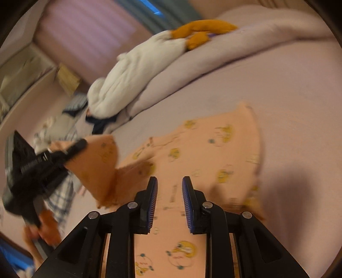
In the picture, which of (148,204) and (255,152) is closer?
(148,204)

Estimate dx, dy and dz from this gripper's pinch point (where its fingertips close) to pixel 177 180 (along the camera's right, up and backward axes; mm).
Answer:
(8, -18, -86)

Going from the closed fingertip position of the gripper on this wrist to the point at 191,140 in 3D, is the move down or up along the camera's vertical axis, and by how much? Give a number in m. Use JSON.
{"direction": "up", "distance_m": 0.050}

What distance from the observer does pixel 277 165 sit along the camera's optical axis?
0.12 m

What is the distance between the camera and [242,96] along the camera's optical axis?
0.708 feet

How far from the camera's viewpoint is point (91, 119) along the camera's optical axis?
0.58 metres

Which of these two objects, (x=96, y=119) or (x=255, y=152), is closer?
(x=255, y=152)

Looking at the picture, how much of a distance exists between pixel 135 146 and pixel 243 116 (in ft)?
1.02

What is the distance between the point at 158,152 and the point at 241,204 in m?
0.21

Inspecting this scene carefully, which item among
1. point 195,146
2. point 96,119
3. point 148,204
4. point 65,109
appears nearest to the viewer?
point 148,204

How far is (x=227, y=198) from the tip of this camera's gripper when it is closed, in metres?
0.07

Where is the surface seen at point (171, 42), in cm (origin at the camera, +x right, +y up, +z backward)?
(0.2, 38.0, -36.9)

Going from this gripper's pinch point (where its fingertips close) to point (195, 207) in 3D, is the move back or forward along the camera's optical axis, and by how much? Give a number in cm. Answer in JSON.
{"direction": "back", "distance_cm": 5.4}

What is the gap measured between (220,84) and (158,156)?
0.750 ft

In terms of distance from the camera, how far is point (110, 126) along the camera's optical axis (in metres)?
0.61

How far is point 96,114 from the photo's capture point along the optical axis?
484mm

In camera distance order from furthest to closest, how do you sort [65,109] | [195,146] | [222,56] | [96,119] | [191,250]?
1. [65,109]
2. [96,119]
3. [222,56]
4. [195,146]
5. [191,250]

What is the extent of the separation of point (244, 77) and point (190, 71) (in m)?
0.19

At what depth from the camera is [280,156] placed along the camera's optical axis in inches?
4.68

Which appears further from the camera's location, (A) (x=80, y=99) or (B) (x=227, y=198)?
(A) (x=80, y=99)

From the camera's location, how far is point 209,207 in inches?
2.85

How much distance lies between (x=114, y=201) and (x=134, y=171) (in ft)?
0.32

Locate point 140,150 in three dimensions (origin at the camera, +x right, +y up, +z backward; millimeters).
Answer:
(-86, -7, -358)

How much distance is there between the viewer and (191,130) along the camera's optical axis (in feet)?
0.85

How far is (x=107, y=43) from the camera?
831 mm

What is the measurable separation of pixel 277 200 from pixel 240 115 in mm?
146

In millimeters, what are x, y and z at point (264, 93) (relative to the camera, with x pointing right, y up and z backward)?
(169, 100, -182)
